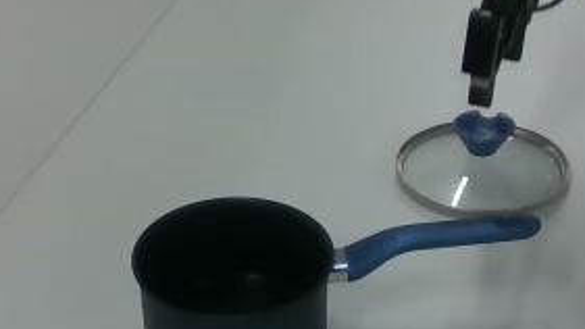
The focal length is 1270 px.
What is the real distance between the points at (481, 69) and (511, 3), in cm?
6.5
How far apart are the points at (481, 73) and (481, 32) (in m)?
0.039
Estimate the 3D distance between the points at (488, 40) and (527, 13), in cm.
9.9
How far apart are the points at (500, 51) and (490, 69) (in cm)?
2.9
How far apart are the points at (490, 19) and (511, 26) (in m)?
0.045
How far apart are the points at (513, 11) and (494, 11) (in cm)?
3.4
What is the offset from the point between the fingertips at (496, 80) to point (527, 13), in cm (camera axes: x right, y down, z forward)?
2.3, -5.9, -2.7
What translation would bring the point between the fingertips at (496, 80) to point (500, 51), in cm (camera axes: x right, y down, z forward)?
-1.4, -1.7, -7.2
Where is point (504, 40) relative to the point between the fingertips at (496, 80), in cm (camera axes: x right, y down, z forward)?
-1.0, -2.6, -7.2
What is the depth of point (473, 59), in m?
1.152
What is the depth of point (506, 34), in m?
1.142
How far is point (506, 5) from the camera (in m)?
1.124
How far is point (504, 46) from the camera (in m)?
1.142
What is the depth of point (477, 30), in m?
1.115
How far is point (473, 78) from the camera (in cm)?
115.9
